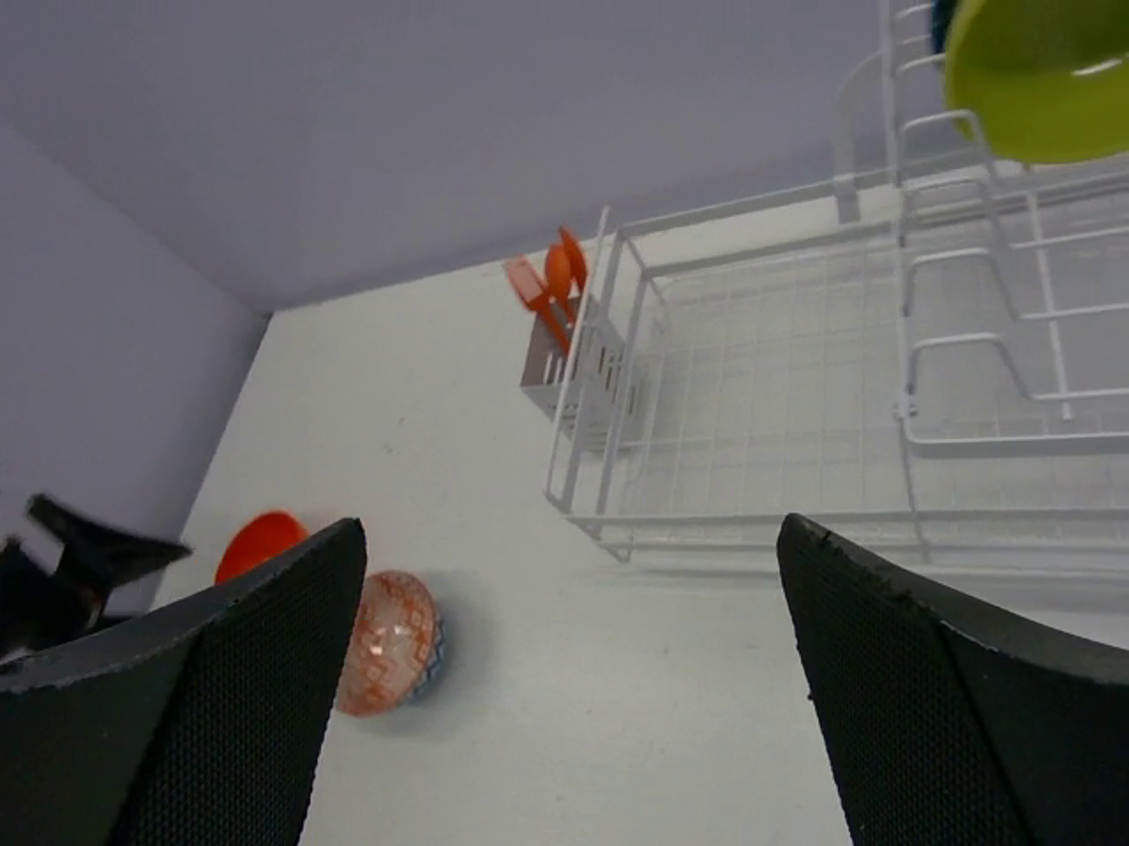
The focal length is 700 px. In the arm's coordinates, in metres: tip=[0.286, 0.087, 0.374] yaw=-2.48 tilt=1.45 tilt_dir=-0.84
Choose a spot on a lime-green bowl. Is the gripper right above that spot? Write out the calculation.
Lime-green bowl: pixel (1041, 66)
Spot straight below the gripper: (874, 738)
Offset right in the image ≈ 0.152 m
Offset up in the image ≈ 0.210 m
Image right, in the arm's axes = (cos(yaw), sin(yaw)) = (cos(-2.48), sin(-2.48)) = (-0.789, -0.614)
Image up, in the arm's axes = (-sin(yaw), cos(yaw)) = (0.614, -0.789)
Move = offset right * image right + offset up * image up = 0.152 * (-0.789, -0.614) + 0.210 * (0.614, -0.789) = (0.009, -0.259) m
New position = tip + move = (0.286, 0.087) + (0.009, -0.259) = (0.295, -0.172) m
Length of the move = sqrt(0.009^2 + (-0.259)^2) = 0.259 m
Lined up (within 0.02 m)? 0.259 >= 0.02, so no
